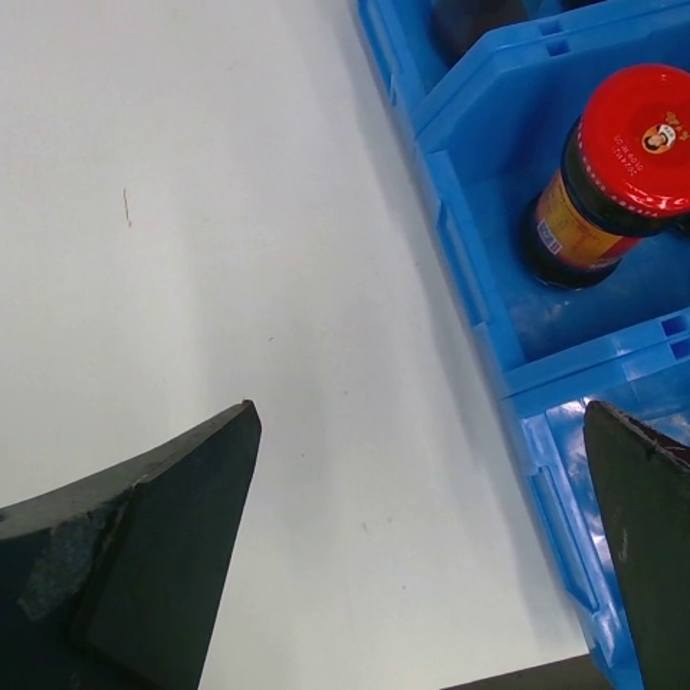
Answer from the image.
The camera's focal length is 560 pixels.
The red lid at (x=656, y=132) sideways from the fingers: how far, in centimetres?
9.8 centimetres right, approximately.
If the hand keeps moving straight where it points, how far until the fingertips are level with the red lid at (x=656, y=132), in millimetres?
Close to 135 millimetres.
